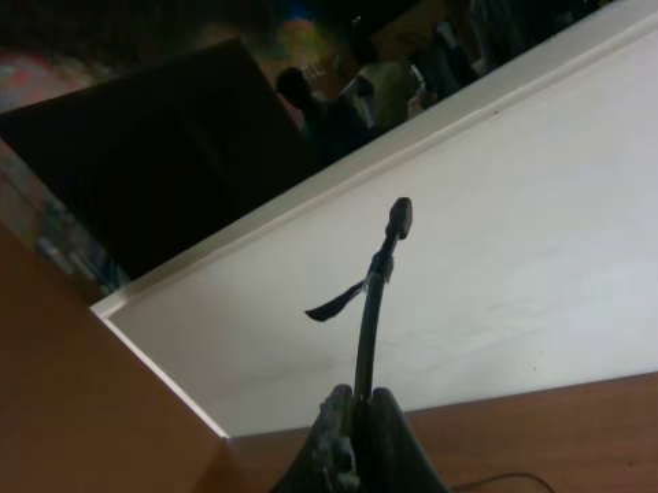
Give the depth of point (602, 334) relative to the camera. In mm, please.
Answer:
It's about 492 mm away.
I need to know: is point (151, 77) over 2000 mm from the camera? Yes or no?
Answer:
No
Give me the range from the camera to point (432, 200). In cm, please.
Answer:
49.0 cm, roughly.
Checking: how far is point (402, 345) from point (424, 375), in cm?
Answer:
6.2 cm or so.
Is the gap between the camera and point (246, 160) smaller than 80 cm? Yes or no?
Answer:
No
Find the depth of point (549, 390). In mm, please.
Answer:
558 mm, roughly.
